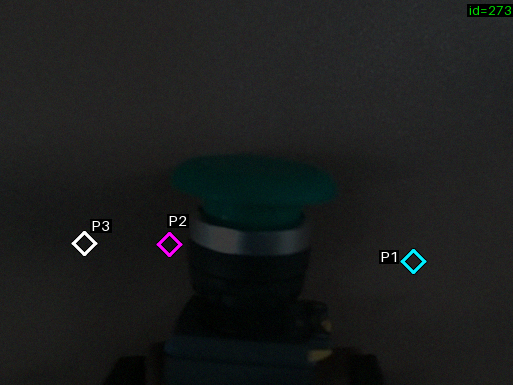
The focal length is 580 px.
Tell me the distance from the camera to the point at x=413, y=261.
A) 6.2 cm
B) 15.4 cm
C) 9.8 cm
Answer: B) 15.4 cm
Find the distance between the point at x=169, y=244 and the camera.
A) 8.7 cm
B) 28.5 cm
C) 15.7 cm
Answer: C) 15.7 cm
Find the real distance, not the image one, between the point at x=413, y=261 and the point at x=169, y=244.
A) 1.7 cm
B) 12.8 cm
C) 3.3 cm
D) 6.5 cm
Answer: D) 6.5 cm
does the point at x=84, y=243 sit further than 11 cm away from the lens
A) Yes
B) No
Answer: A) Yes
